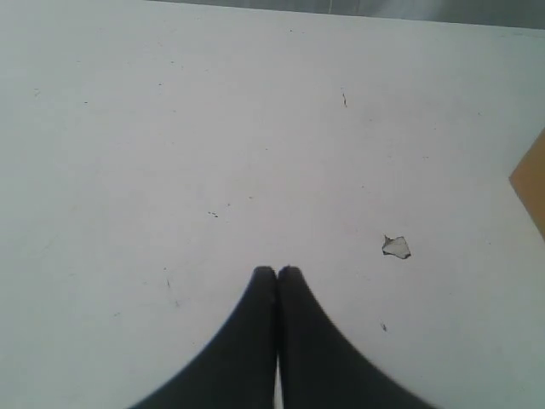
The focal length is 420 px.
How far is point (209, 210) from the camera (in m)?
0.301
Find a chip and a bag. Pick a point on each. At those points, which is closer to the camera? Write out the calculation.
Chip: pixel (396, 247), depth: about 29.2 cm
Bag: pixel (532, 187), depth: about 32.5 cm
Depths: 29.2 < 32.5
Answer: chip
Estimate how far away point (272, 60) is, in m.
0.480
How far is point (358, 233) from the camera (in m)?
0.297
